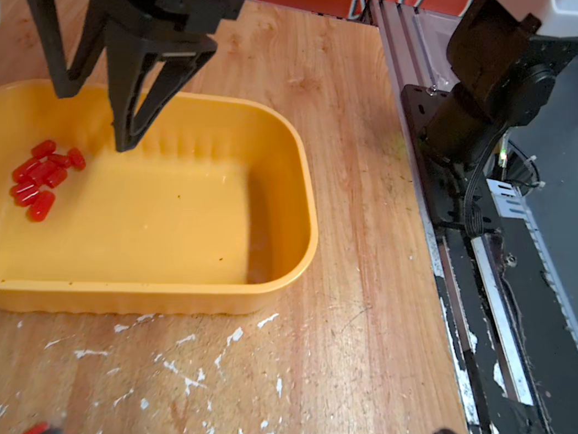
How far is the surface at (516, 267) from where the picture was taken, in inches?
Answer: 14.7 in
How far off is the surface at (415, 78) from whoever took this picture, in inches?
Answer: 20.6 in
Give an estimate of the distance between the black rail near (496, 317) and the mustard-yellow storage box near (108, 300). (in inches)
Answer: 12.3 in
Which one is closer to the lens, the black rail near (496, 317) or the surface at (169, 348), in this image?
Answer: the surface at (169, 348)
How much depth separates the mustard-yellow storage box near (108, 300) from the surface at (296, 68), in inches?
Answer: 10.1 in
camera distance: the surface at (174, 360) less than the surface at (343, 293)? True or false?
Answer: true
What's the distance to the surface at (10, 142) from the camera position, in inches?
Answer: 10.5 in
